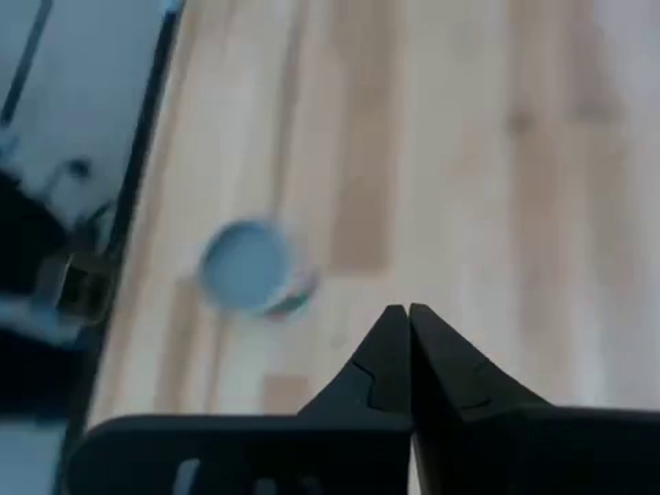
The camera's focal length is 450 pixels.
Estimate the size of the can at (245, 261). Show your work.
Physical size: about 7.8 cm
Endpoints: (220, 229), (287, 315)
Size in pixels = sqrt((287 - 220)^2 + (315 - 229)^2) = 109 px
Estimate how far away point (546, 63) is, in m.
0.341
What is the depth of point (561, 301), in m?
0.288
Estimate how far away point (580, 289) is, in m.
0.288
